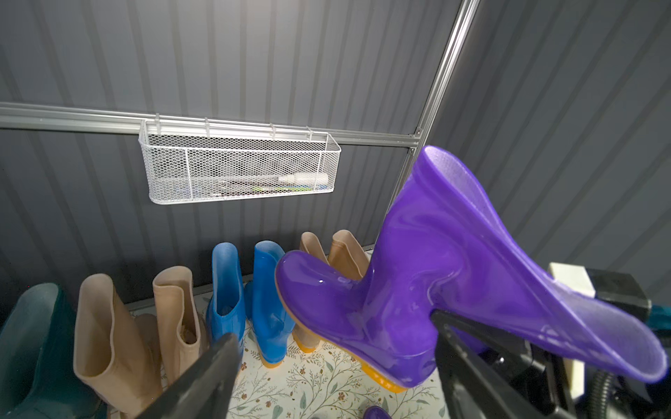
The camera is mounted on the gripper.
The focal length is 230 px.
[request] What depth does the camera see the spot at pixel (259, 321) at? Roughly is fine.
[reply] Roughly 54 centimetres.
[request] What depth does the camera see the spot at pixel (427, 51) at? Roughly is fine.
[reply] Roughly 67 centimetres.
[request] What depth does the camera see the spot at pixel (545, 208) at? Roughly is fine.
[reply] Roughly 56 centimetres.
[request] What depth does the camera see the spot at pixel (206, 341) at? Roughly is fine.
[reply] Roughly 46 centimetres.
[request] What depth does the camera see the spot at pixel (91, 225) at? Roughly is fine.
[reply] Roughly 51 centimetres.
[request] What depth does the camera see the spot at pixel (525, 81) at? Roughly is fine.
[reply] Roughly 57 centimetres.
